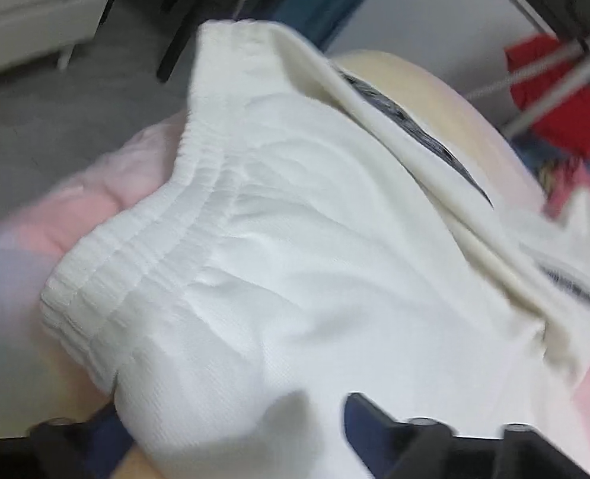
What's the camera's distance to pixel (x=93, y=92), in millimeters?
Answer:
1104 mm
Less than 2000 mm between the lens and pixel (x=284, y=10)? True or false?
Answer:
true
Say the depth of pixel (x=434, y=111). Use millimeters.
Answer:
586 mm
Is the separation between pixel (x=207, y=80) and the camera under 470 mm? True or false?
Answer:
true
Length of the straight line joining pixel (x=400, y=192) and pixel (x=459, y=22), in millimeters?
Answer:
1542 mm
